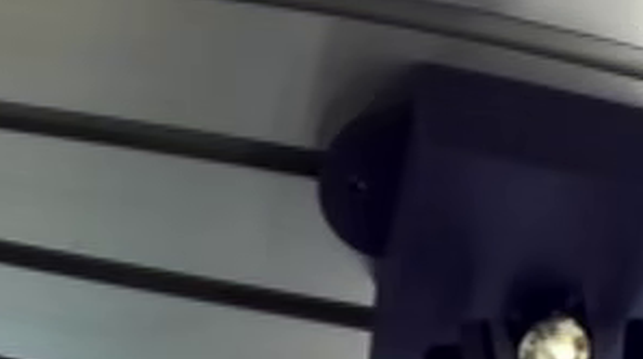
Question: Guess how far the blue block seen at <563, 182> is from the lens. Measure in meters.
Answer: 0.168 meters

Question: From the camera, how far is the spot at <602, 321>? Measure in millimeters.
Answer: 177 millimeters

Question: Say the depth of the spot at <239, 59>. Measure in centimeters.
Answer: 23.9 centimeters

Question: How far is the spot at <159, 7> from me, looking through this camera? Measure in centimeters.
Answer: 23.5 centimeters

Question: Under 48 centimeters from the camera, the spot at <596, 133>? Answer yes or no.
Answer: Yes

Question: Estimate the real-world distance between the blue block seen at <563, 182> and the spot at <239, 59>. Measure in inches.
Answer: 4.3 inches

